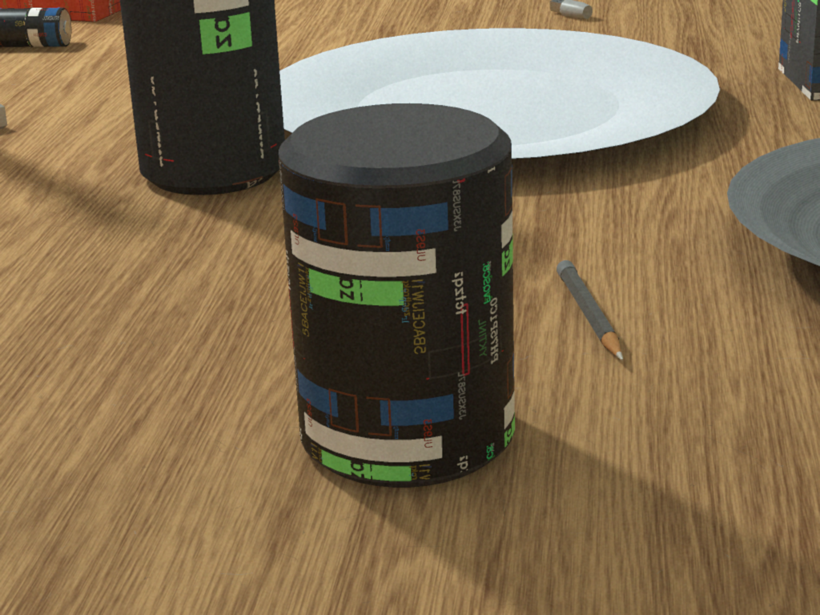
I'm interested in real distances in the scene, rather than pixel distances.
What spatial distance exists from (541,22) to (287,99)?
0.865 feet

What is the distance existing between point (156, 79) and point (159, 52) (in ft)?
0.046

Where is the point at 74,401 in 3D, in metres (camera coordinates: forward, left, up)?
(0.567, 0.123, -0.035)

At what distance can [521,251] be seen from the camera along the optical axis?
683mm

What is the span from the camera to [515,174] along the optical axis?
2.549ft

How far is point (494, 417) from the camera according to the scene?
0.503 meters

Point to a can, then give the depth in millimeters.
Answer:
(401, 291), 469 millimeters

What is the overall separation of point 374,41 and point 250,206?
0.254 metres

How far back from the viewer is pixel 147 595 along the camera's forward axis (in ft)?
1.484

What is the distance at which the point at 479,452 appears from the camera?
0.502 m

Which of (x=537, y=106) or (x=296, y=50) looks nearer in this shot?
(x=537, y=106)

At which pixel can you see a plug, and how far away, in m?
(571,9), 1.059 m

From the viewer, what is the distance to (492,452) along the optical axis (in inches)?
19.98

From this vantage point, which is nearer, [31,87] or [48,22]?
[31,87]

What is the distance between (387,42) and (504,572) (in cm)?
56.8

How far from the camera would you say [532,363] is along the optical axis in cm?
58.1

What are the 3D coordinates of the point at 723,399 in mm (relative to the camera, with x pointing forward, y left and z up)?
(550, -112, -33)

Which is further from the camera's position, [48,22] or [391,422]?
[48,22]

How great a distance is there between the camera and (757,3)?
1.084 metres
